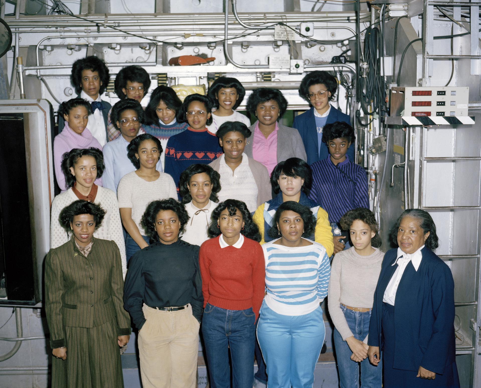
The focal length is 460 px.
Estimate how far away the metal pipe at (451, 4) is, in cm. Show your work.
Endpoints: (427, 4), (480, 4)
Actual size ≈ 38.5 cm
Size in pixels = 480 − 427 = 53 px
Depth = focal length × actual size / size in pixels = 460 × 38.5 / 53 = 334.2 cm
